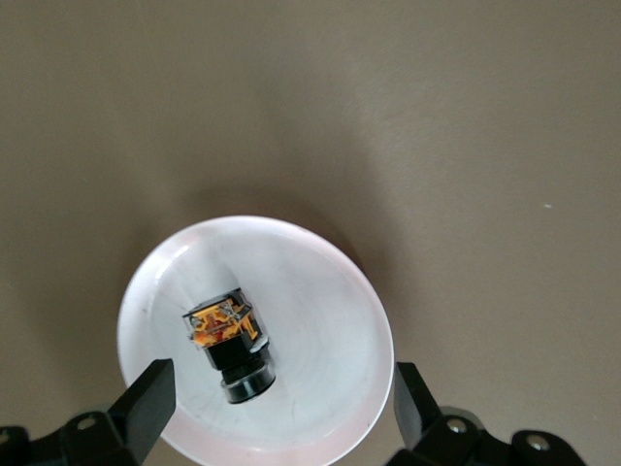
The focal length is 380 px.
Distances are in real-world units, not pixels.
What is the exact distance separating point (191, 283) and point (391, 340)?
135mm

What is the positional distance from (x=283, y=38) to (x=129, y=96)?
106mm

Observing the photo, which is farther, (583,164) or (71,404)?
(71,404)

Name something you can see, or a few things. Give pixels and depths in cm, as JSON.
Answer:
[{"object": "plate", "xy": [281, 412], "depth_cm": 26.0}, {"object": "switch", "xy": [227, 341], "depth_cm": 22.4}]

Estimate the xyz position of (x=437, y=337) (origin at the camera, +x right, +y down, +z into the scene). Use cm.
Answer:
(8.1, 6.7, 24.5)

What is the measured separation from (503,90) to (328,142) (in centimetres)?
10.6

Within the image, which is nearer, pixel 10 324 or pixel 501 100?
pixel 501 100

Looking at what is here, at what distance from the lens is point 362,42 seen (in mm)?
220

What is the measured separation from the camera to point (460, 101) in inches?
8.67

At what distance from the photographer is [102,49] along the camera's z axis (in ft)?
0.775

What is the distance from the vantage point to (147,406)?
0.125m

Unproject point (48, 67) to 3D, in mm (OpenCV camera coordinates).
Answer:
(-172, -109, 242)

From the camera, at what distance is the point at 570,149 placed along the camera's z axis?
219 mm

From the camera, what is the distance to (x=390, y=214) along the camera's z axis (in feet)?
0.772

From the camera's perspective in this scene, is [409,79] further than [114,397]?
No

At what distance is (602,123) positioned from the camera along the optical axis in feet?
0.704

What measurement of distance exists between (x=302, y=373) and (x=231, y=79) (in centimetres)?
19.6

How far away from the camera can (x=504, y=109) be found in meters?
0.218
